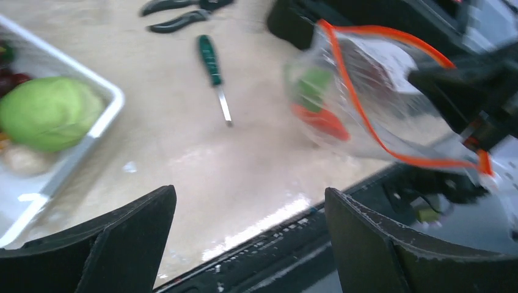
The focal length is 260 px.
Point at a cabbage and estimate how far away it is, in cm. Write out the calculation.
Pixel: (50, 113)
Opposite edges: (52, 76), (52, 152)
Apparent size = 152 - 76 = 76 px
Actual size ~ 8.8 cm
Distance from the camera = focal length * actual size / apparent size = 260 * 8.8 / 76 = 30.1 cm
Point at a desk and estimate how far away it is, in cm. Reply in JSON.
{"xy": [177, 159], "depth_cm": 42.0}
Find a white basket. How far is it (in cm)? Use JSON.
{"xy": [91, 143], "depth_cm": 30.8}
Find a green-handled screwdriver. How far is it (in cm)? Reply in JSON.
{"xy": [212, 67], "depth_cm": 44.1}
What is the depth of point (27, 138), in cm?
28.5
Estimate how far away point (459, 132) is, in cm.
24.3
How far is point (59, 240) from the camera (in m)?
0.073
